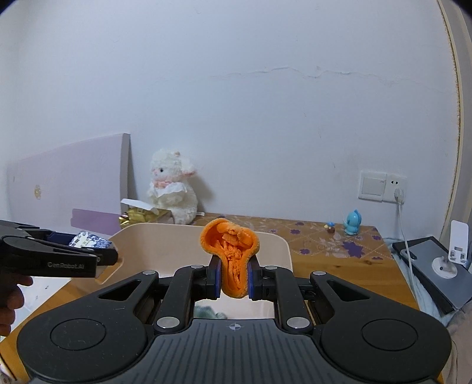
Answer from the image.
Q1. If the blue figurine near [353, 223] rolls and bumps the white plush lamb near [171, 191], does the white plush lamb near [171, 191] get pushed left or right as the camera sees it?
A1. Left.

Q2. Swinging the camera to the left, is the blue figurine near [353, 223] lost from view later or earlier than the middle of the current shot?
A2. Earlier.

